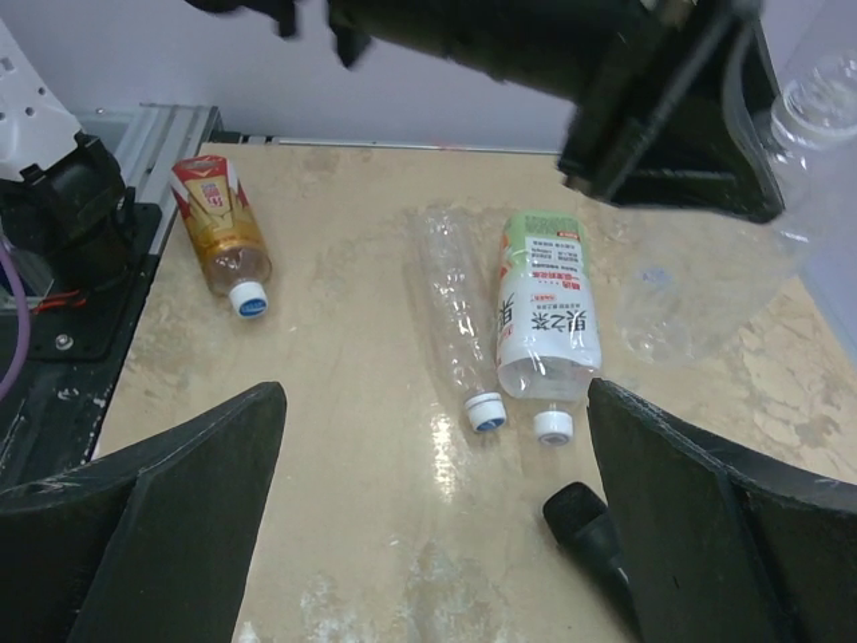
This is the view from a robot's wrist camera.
Suppose each object is pasted where the other one was. Is the white cap @ x=552, y=426 now to the right or left of the amber bottle @ x=216, y=221?
Left
Coming at the black microphone from the side opposite the gripper: is that from the right or left in the image?
Right
Between the claim that the labelled bottle @ x=542, y=315 is further left than the amber bottle @ x=216, y=221 and the claim that the amber bottle @ x=216, y=221 is further left than the labelled bottle @ x=542, y=315, which is correct, the second claim or the first claim?
The second claim
If the black microphone were pushed a little toward the left edge of the frame, would it get farther from the centre?
No
Reading the picture upward from its lower edge, which comes last, the black microphone or the labelled bottle @ x=542, y=315?
The labelled bottle
In pixel coordinates where y counts downward from the top row, which of the amber bottle @ x=216, y=221 or the white-and-blue cap @ x=481, y=411 has the larger y value?
The white-and-blue cap
